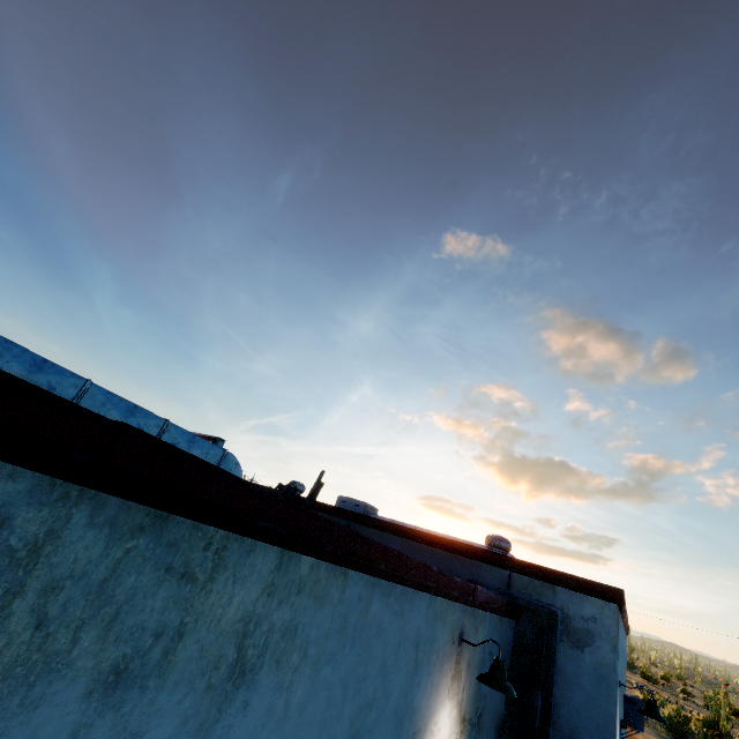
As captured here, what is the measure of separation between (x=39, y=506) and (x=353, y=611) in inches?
94.3

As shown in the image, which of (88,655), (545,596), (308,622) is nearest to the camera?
(88,655)

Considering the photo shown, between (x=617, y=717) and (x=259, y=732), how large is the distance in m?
7.56

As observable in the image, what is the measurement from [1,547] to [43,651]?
1.49ft

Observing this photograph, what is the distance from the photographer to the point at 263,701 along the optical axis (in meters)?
2.24

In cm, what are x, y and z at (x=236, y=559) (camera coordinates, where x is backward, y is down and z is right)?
(-208, 107, -75)

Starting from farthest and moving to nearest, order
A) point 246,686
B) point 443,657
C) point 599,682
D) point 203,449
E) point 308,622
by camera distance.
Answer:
point 599,682 > point 203,449 > point 443,657 > point 308,622 > point 246,686

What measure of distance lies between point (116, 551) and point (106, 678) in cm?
53

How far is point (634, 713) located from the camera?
8.19 m

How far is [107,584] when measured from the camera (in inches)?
62.0

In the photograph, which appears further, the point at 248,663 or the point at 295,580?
the point at 295,580

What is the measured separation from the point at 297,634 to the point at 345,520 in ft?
25.8

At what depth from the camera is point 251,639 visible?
2.17 meters

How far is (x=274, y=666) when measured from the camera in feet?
7.57

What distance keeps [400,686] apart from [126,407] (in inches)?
165

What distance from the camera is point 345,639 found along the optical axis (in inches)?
113

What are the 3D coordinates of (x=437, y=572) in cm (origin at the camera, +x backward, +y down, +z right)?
(-402, 220, 73)

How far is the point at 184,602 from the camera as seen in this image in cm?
184

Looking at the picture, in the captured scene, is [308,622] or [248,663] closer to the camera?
[248,663]

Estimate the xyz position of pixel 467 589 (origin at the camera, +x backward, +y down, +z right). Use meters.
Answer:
(-4.74, 2.82, 1.25)

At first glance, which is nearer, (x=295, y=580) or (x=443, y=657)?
(x=295, y=580)

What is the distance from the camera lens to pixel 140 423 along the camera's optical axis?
4.50 metres

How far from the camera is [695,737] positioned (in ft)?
88.4
